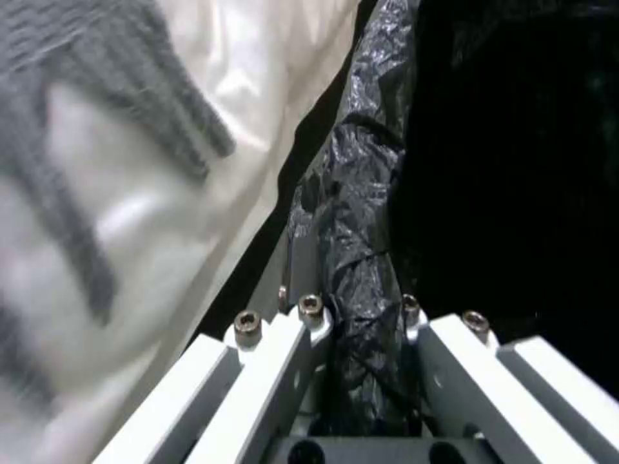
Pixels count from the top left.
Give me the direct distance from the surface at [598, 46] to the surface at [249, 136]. 225 millimeters.
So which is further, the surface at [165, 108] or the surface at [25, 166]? The surface at [165, 108].
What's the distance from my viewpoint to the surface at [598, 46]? 161 millimeters.
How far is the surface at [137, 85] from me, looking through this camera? 188 millimeters.
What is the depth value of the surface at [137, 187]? 191 millimeters.
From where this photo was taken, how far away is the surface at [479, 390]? 63 millimeters.
